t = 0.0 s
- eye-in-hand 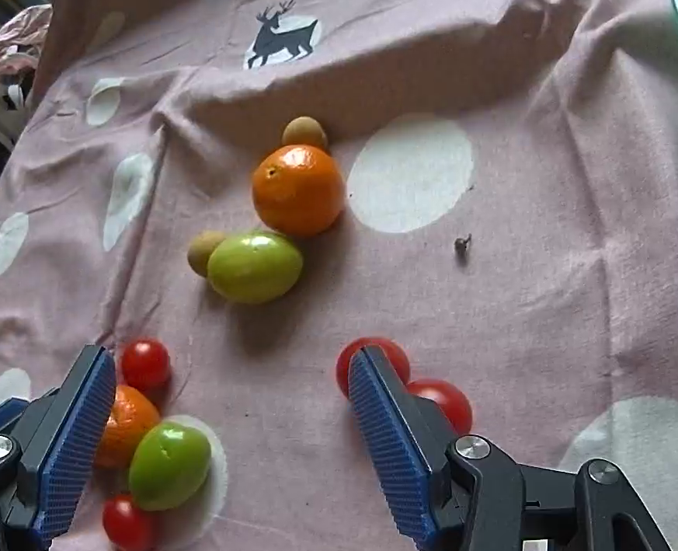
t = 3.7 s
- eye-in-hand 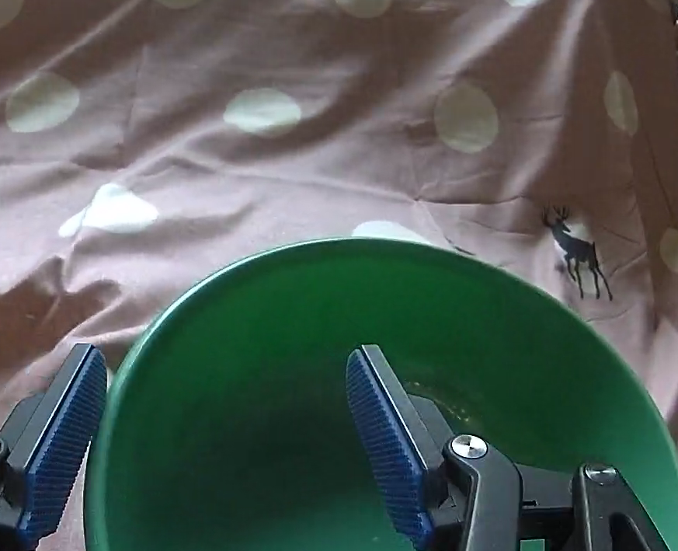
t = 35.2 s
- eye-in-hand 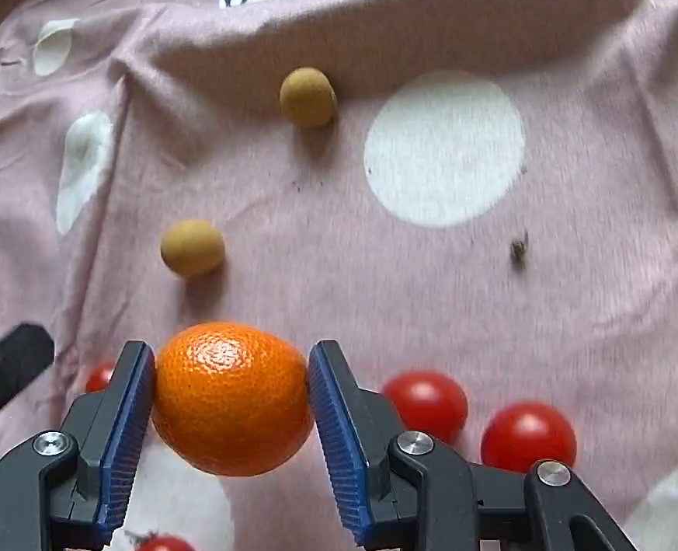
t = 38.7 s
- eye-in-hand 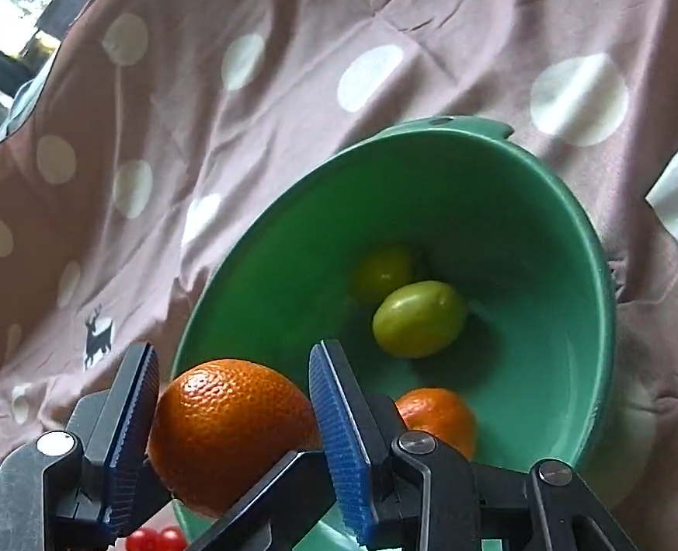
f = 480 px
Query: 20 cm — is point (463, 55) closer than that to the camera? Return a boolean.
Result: false
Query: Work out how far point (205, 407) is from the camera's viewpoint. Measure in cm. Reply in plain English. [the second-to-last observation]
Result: From where the picture was taken, point (205, 407) is about 10.6 cm away.
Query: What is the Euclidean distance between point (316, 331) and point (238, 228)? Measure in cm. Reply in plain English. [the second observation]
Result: Straight-line distance, point (316, 331) to point (238, 228): 13.9 cm.
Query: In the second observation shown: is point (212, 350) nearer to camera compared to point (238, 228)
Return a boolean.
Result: true
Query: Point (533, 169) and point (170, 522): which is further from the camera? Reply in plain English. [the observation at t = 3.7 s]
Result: Between point (170, 522) and point (533, 169), the one that lies farther from the camera is point (533, 169).
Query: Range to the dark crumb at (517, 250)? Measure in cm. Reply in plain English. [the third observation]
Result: The dark crumb at (517, 250) lies at roughly 16.2 cm from the camera.
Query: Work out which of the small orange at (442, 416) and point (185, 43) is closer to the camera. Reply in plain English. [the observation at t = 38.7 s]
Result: From the camera's viewpoint, the closer of the small orange at (442, 416) and point (185, 43) is the small orange at (442, 416).
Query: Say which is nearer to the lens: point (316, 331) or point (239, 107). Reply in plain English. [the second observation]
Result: Of point (239, 107) and point (316, 331), the one nearer the lens is point (316, 331).
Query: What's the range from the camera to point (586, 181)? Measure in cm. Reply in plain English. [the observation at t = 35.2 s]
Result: The camera sees point (586, 181) at a depth of 15.9 cm.
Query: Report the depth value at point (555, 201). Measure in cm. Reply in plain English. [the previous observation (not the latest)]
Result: From where the picture was taken, point (555, 201) is about 16.3 cm away.
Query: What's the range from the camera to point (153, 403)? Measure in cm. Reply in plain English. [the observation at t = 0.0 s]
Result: Point (153, 403) has a depth from the camera of 23.5 cm.
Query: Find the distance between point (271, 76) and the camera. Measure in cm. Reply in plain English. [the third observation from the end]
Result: In camera coordinates, point (271, 76) has a depth of 41.9 cm.
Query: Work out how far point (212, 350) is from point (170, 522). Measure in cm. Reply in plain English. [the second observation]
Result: In the real scene, point (212, 350) and point (170, 522) are separated by 6.0 cm, point to point.
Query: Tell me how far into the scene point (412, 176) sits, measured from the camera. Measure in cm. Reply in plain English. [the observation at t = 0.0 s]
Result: As far as I can tell, point (412, 176) is 23.4 cm from the camera.
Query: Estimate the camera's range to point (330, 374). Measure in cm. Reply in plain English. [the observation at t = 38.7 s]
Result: Measured from the camera, point (330, 374) is 10.8 cm away.
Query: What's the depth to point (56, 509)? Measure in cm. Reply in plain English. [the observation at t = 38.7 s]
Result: Point (56, 509) sits 6.2 cm from the camera.
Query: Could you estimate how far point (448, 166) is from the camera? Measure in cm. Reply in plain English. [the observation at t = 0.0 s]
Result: The distance between the camera and point (448, 166) comes out to 22.7 cm.
